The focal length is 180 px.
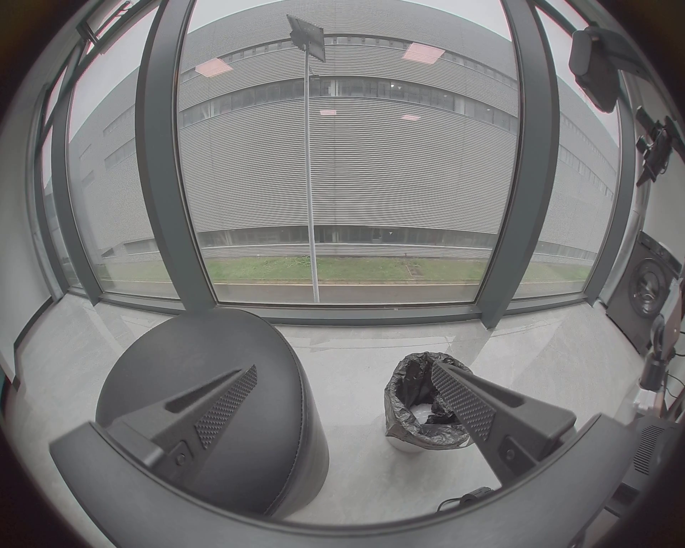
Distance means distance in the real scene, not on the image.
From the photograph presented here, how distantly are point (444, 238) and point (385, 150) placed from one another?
42.2 cm

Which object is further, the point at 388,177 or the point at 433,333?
the point at 433,333

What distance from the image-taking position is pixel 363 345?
72.2 centimetres

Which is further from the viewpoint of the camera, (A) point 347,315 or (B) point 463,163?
(A) point 347,315

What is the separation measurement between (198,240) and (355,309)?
78.1 cm

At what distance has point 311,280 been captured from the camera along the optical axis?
31.56 inches

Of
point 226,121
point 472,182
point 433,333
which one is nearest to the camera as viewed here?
point 226,121

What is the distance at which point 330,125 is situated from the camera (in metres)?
0.505

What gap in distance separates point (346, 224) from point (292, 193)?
0.749 ft

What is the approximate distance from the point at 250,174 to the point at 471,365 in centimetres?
112.8

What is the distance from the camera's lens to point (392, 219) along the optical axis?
0.672 meters

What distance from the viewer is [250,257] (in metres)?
0.741

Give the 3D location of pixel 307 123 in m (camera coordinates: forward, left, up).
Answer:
(0.498, 0.117, 0.505)

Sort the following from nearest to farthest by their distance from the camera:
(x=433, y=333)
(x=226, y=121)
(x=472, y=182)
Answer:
(x=226, y=121) < (x=472, y=182) < (x=433, y=333)

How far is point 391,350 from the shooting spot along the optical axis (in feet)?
2.297

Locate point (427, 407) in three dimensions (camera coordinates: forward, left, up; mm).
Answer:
(407, -232, -356)

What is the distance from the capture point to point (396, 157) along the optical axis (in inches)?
21.96

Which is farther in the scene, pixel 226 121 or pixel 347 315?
pixel 347 315

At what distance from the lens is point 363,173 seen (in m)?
0.589

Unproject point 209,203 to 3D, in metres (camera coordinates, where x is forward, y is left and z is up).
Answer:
(0.616, 0.532, 0.291)

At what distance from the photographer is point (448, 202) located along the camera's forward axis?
630mm

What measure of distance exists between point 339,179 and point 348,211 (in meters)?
0.116

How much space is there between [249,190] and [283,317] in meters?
0.546
